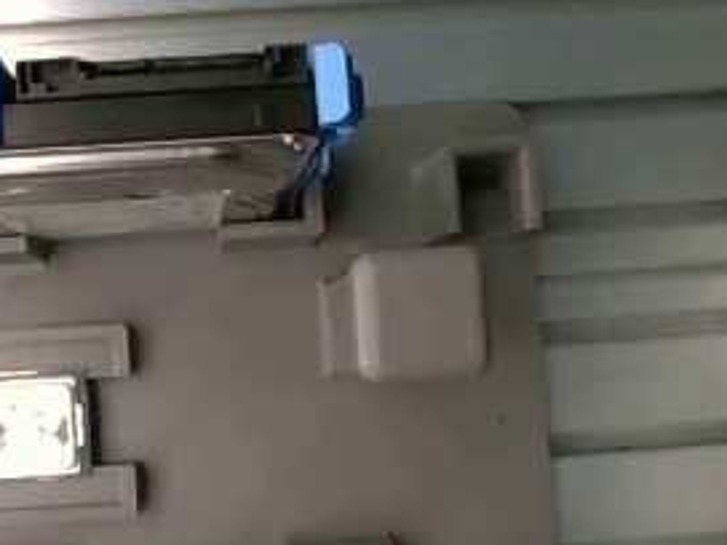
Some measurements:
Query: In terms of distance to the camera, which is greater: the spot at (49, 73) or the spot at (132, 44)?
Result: the spot at (132, 44)
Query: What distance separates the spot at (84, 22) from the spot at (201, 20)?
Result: about 42 mm
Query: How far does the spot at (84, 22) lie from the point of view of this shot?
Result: about 368 mm
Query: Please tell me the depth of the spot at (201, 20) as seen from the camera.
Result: about 373 mm
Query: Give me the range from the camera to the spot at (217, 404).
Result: about 360 mm
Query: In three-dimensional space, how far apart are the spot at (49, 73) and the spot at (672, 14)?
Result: about 257 mm
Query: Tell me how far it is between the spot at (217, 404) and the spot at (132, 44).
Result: about 131 mm
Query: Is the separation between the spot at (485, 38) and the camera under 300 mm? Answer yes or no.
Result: no
